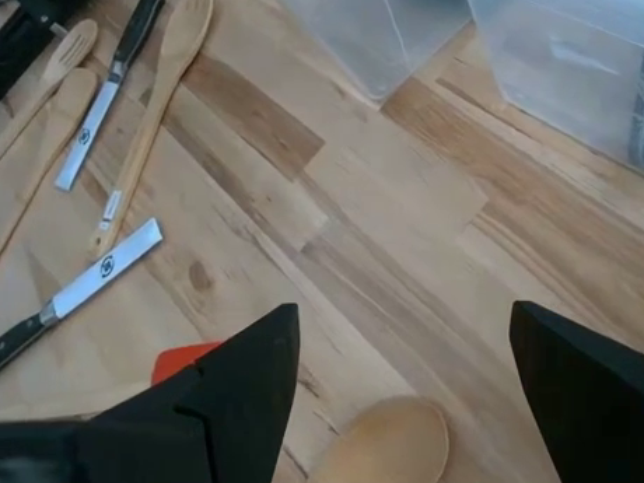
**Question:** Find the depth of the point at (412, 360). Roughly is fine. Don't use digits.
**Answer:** two hundred ninety-four millimetres

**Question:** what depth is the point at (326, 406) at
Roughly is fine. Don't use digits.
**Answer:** three hundred thirteen millimetres

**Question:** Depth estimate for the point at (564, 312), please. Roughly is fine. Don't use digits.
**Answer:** two hundred sixty-one millimetres

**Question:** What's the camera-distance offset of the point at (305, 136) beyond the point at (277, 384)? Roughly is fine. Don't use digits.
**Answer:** three hundred one millimetres

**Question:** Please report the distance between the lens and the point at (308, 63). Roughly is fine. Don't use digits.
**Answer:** four hundred twelve millimetres

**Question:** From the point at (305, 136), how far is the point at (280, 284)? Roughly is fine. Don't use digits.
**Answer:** one hundred twenty-eight millimetres

